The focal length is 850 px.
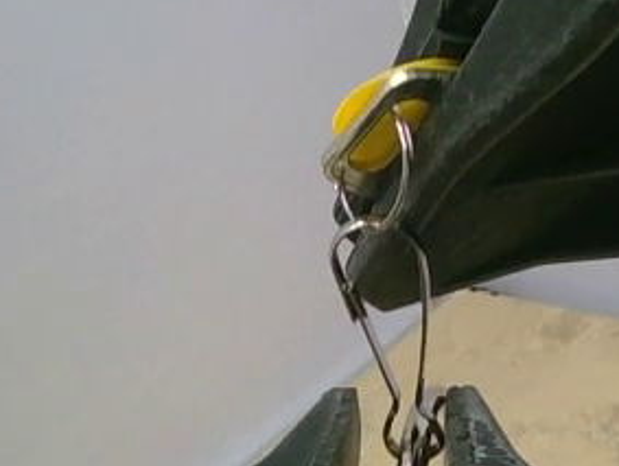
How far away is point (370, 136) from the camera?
0.369ft

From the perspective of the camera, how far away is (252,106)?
29.61 inches

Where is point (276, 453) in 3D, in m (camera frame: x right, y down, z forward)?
(-0.004, 0.028, 0.110)

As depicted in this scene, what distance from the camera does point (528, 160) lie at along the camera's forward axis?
10.6 centimetres

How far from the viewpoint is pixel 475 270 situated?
0.129m

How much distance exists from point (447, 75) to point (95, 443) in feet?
2.082

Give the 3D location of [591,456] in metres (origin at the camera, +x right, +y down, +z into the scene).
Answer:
(0.214, 0.171, 0.621)

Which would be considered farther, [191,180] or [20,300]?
[191,180]

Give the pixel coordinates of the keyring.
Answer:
[388, 307]

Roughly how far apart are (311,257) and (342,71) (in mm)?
178

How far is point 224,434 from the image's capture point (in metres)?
0.763

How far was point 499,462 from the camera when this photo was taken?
102 mm

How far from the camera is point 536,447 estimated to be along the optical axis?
64.8 cm

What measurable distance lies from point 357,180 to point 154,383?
2.049 feet

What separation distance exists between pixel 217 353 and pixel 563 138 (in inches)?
26.33

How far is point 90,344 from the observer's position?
0.677 meters

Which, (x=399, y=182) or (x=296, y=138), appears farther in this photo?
(x=296, y=138)

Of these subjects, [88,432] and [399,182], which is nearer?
[399,182]
